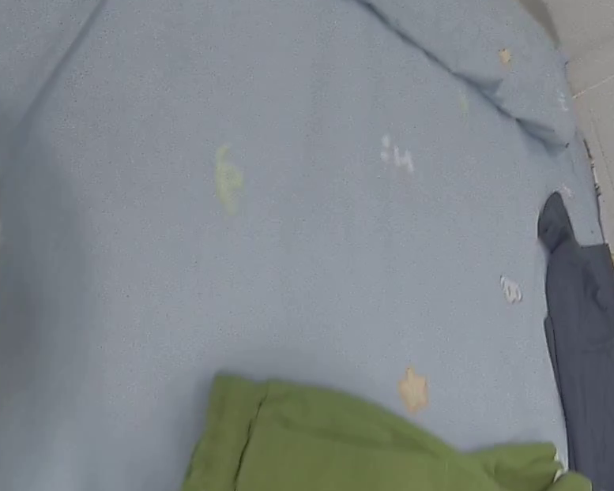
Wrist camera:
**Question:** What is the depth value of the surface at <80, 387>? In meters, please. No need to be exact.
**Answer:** It's about 0.20 meters away.

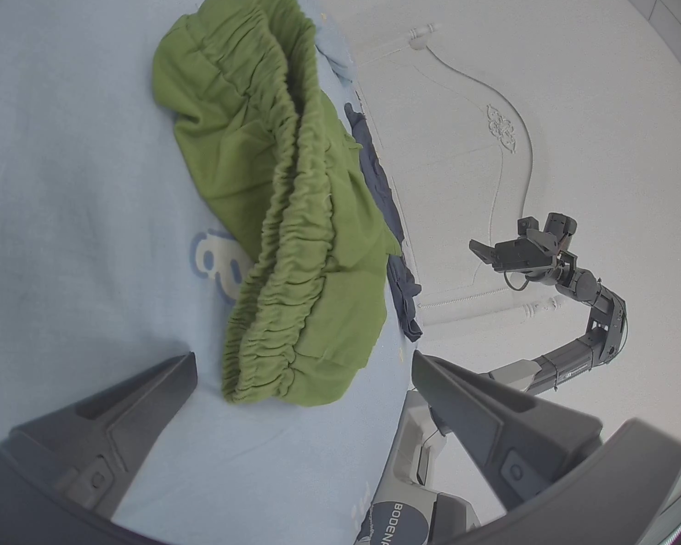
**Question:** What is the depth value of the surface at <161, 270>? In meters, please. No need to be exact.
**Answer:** It's about 0.07 meters away.

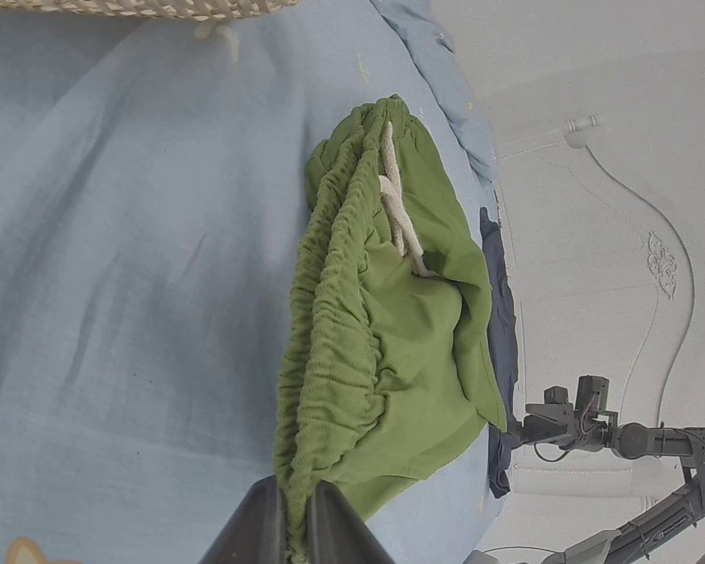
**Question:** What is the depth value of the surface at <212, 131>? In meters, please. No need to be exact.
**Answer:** It's about 0.12 meters away.

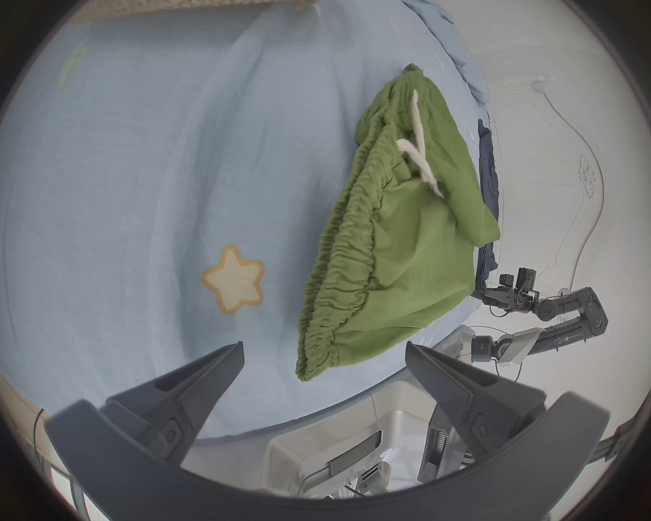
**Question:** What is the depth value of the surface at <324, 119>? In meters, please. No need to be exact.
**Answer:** It's about 0.10 meters away.

